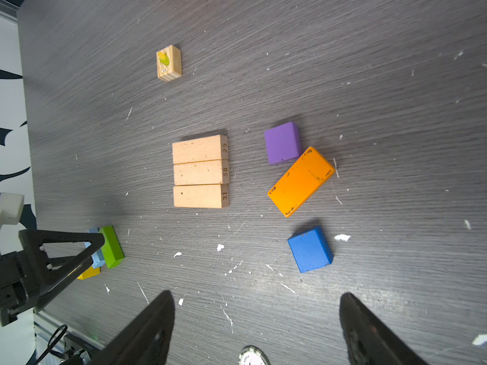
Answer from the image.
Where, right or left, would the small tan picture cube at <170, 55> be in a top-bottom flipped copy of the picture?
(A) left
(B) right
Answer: (A) left
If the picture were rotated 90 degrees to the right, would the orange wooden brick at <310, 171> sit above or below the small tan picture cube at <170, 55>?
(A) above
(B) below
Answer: (B) below
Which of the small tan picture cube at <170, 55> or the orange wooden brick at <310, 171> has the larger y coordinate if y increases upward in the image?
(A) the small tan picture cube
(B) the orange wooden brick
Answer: (A) the small tan picture cube
